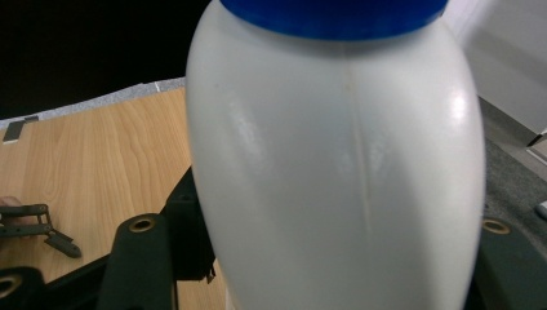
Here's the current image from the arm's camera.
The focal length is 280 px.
Camera-to-spot at pixel [186, 296] range?
301 mm
Which sits further from the lens, the spot at pixel [494, 85] or the bottle seen at [334, 160]?
The spot at pixel [494, 85]
How far is the spot at pixel [127, 144] to the bottle seen at [334, 160]?
457 mm
I want to know how far the spot at pixel [151, 178] is from the camera.
402 mm
